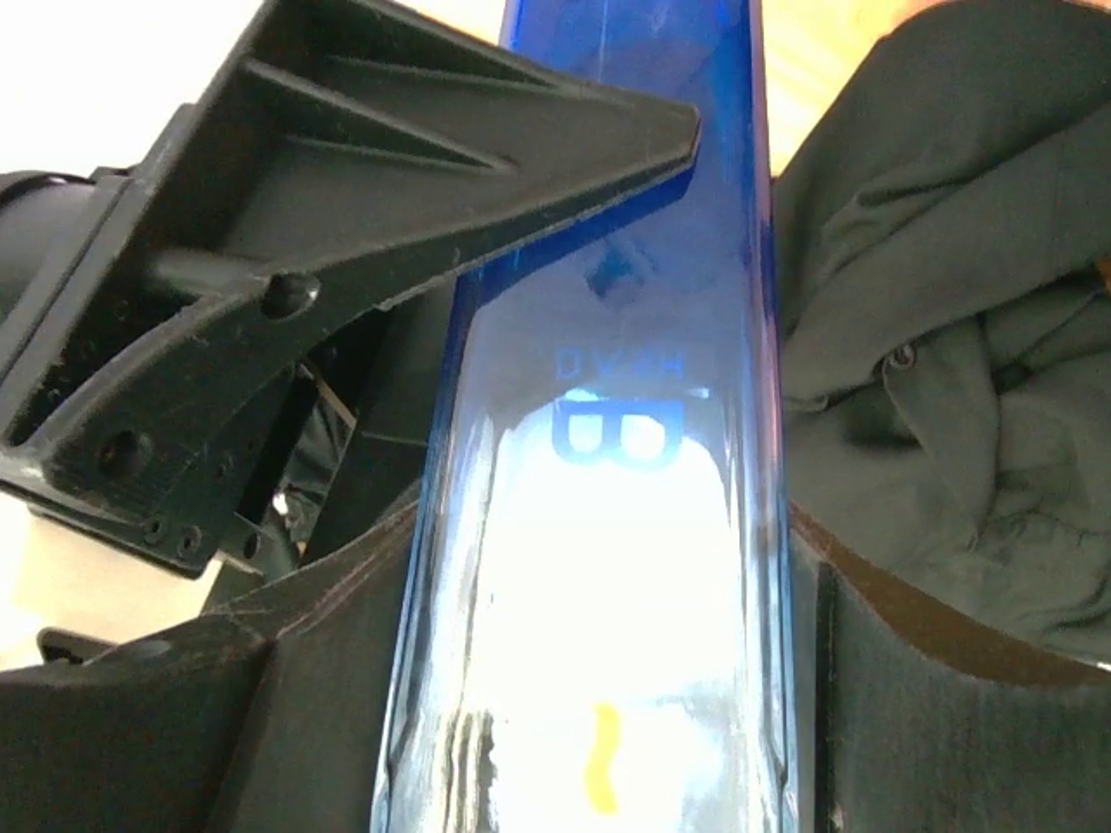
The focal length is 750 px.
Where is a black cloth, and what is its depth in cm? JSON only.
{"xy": [1084, 455], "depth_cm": 28.2}
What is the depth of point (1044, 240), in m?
0.28
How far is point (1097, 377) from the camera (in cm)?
27.7
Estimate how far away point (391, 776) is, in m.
0.10
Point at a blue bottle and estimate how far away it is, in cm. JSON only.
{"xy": [594, 712], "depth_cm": 10.0}
